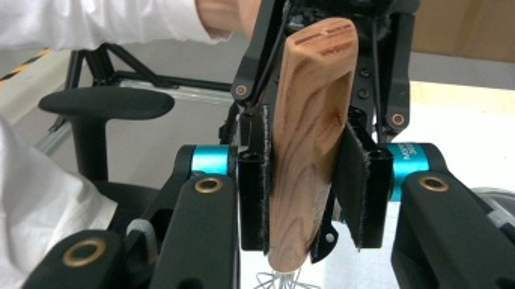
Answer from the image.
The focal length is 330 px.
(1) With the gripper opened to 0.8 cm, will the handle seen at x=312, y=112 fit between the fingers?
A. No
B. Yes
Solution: A.
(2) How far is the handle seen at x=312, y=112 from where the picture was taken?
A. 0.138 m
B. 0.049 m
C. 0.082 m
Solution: C.
